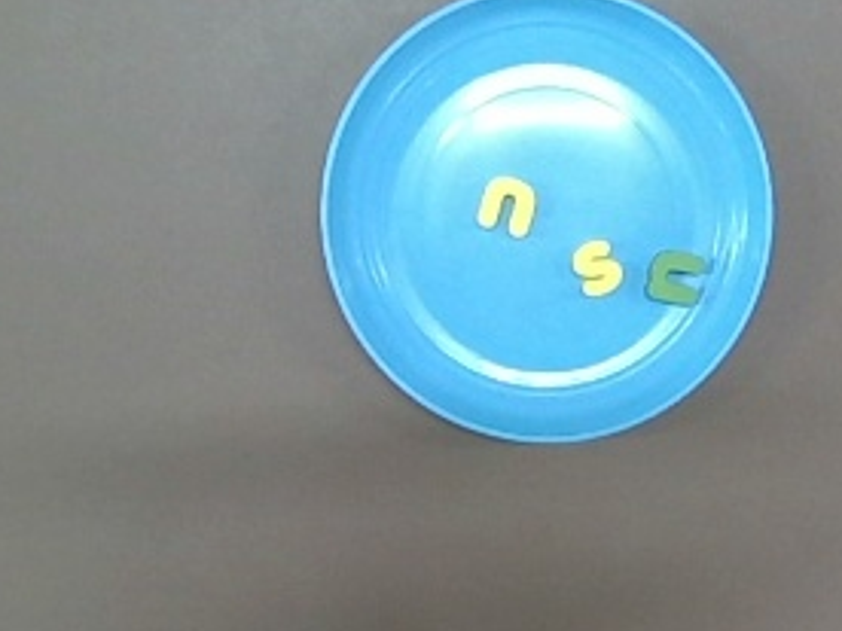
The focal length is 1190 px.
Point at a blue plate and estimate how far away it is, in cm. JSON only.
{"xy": [547, 196], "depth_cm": 53.3}
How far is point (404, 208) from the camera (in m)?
0.527
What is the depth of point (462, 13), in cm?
49.6
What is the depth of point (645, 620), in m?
0.593
